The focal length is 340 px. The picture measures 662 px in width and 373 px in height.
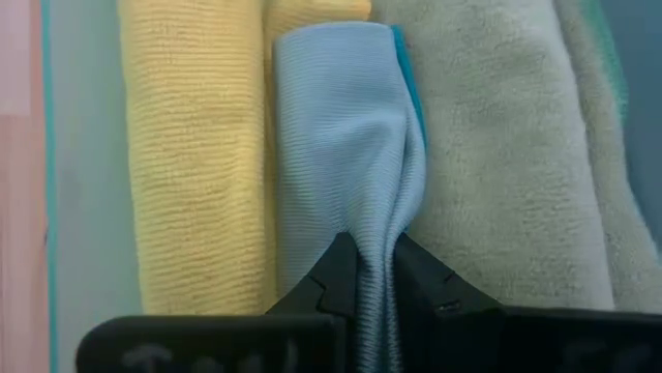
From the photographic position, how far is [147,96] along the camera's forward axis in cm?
10.6

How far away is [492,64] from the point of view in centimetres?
11.4

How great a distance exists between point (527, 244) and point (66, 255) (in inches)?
6.40

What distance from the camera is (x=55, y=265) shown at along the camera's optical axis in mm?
125

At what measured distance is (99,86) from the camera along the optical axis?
0.14 m

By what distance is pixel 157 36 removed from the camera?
0.354ft

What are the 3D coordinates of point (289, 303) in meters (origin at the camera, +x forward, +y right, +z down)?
(0.062, -0.008, 0.021)

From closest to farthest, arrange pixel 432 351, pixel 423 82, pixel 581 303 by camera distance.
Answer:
pixel 432 351, pixel 581 303, pixel 423 82

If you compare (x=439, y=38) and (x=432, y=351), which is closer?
(x=432, y=351)

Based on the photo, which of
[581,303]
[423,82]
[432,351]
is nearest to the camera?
[432,351]

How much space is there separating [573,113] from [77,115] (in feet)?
0.61

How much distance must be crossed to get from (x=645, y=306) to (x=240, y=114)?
0.14m

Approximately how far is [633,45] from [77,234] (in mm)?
223

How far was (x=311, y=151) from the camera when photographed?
0.359 ft

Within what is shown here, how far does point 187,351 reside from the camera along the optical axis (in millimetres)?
35

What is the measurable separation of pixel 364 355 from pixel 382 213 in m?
0.04

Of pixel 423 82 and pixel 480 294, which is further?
pixel 423 82

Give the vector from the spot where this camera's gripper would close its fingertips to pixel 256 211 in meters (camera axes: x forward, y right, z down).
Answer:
(0.002, -0.035, -0.011)

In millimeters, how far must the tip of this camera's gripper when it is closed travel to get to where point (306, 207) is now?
22

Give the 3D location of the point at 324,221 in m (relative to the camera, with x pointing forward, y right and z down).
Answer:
(0.107, -0.002, 0.010)

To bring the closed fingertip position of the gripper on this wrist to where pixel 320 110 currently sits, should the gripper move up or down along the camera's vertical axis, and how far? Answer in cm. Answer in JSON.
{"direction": "up", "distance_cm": 4.4}

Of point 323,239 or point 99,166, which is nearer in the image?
point 323,239

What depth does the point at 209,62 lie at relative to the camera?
0.366 ft

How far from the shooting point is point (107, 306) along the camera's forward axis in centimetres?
12.5

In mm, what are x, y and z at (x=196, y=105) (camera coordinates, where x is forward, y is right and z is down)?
(108, -44, -27)

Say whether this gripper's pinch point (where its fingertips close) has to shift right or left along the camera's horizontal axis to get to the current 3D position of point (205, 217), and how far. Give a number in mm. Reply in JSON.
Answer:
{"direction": "left", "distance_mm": 50}

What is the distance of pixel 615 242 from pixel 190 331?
134mm
